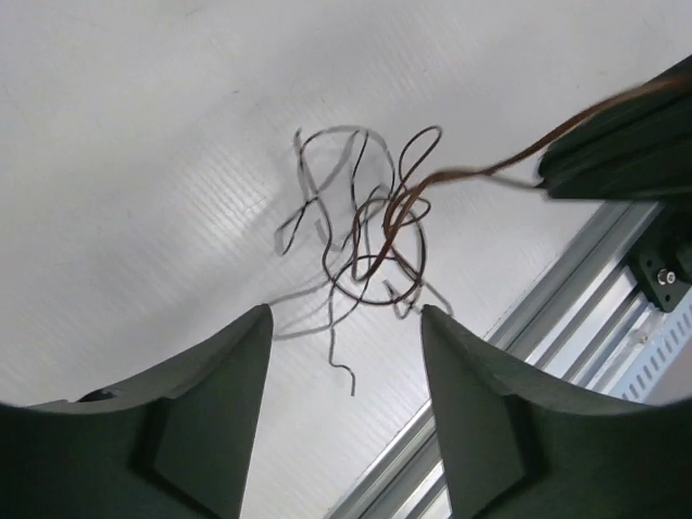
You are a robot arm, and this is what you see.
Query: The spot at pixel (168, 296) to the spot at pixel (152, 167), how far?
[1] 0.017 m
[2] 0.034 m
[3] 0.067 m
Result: 3
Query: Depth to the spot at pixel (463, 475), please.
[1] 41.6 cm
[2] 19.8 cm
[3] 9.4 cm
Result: 3
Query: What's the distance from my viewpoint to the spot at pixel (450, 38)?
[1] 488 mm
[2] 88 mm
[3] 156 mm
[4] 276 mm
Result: 4
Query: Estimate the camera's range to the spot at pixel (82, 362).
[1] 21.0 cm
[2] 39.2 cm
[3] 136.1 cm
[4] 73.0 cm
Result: 1
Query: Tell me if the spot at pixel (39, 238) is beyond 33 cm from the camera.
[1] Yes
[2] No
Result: 2
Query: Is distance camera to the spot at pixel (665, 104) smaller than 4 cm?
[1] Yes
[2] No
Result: 2
